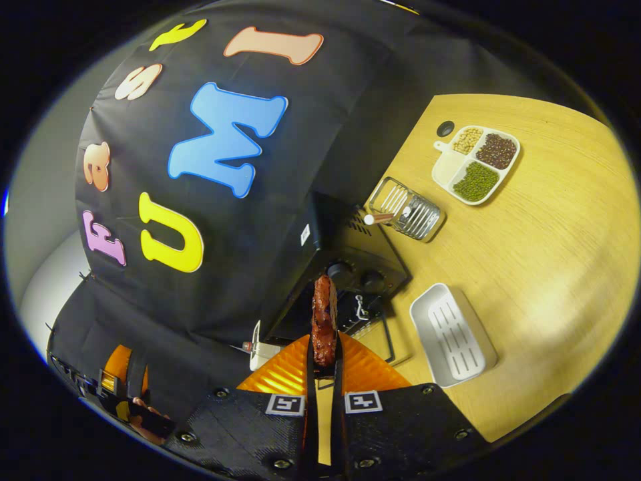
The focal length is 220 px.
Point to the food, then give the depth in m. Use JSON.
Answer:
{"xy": [324, 320], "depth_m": 0.106}

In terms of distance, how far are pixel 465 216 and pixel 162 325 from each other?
1.23m

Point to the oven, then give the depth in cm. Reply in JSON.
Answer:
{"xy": [344, 267], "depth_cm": 30.9}

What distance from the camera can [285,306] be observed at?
37.8 centimetres

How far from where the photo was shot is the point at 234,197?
575 mm

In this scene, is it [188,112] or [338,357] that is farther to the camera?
[188,112]

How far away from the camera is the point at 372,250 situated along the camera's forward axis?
0.34 meters

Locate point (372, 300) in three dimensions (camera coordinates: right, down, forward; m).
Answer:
(0.096, 0.124, 0.367)

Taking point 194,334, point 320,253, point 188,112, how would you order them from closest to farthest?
point 320,253 → point 188,112 → point 194,334

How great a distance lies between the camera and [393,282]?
0.36 meters

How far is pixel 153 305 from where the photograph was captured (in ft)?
2.40

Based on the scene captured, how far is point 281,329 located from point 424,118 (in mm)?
717

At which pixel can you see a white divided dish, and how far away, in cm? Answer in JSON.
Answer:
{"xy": [478, 164], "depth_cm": 27.1}

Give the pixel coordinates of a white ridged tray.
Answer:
(451, 337)

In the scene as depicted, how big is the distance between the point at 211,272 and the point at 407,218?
694 mm

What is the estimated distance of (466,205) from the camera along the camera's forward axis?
297 millimetres

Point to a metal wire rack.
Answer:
[408,211]

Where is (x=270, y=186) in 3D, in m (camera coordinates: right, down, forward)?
(-0.138, -0.170, 0.566)

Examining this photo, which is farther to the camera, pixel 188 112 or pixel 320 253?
pixel 188 112

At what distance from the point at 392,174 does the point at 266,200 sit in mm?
364

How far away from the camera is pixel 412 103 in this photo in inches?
17.41

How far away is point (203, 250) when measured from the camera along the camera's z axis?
66.4cm
